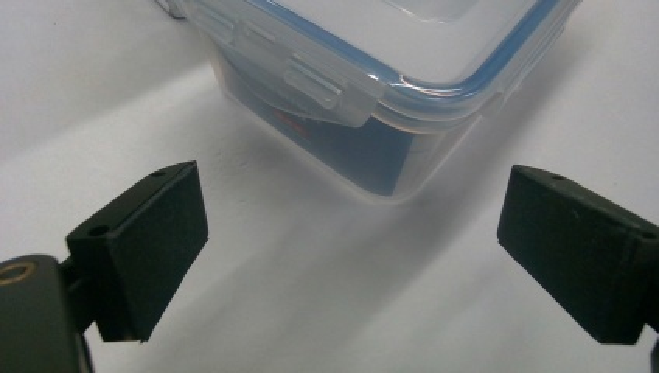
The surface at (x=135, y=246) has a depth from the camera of 0.065 meters.
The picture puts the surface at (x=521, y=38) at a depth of 0.100 meters.
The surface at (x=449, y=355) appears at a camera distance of 0.112 meters.
